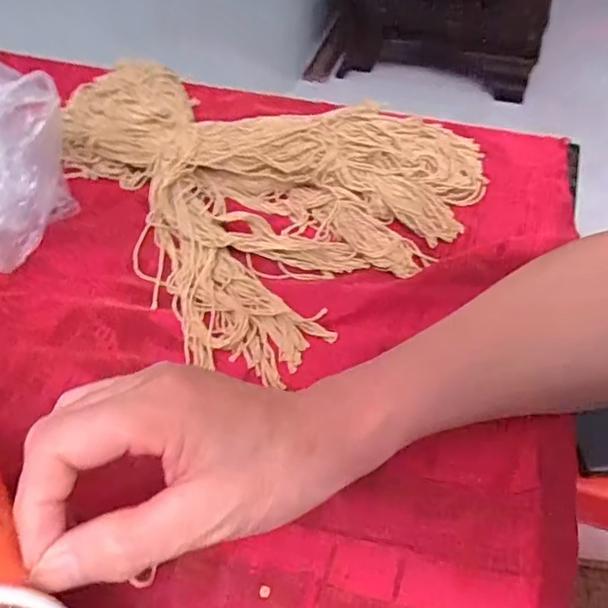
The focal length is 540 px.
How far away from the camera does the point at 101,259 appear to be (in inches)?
17.18

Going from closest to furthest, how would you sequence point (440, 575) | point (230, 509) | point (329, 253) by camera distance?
1. point (230, 509)
2. point (440, 575)
3. point (329, 253)

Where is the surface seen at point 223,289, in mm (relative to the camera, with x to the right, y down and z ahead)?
(-58, -10, 397)

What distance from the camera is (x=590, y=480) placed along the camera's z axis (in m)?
0.63

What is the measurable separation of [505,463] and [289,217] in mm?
252

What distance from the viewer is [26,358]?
38.2cm

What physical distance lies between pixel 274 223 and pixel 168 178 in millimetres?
93

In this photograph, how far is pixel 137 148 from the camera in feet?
1.57

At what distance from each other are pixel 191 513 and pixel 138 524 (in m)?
0.02

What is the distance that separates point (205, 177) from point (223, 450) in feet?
0.99

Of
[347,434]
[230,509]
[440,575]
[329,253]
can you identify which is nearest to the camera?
[230,509]

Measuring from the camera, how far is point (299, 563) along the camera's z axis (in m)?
0.29

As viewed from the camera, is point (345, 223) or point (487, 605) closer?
point (487, 605)

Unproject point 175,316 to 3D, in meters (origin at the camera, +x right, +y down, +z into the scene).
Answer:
(-0.092, 0.009, 0.390)

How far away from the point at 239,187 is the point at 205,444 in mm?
293

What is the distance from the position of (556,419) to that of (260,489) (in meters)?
0.19

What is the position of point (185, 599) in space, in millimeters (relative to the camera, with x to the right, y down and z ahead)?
(-61, 153, 282)

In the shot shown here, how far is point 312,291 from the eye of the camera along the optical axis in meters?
0.40

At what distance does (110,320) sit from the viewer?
0.39 m

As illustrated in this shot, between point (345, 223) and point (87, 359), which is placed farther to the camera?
point (345, 223)

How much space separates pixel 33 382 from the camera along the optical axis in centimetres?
37.2

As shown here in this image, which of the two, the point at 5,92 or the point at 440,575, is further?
the point at 5,92

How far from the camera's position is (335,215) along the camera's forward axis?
44.1 centimetres
